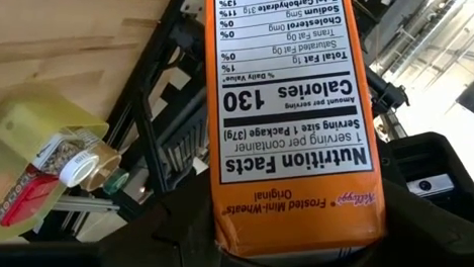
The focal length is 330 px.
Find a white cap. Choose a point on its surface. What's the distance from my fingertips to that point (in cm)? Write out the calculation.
Where the fingertips would meet: at (285, 175), depth: about 11.0 cm
White cap: at (78, 169), depth: about 36.0 cm
Forward = object depth - fingertip depth = 36.0 - 11.0 = 25.0 cm
Right of the fingertips: about -20.6 cm
Down from the fingertips: about 3.8 cm
Straight-line distance = sqrt(forward^2 + right^2 + down^2) = sqrt(25.0^2 + (-20.6)^2 + 3.8^2) = 32.6 cm
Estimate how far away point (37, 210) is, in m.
0.403
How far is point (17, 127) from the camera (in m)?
0.354
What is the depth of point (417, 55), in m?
4.523
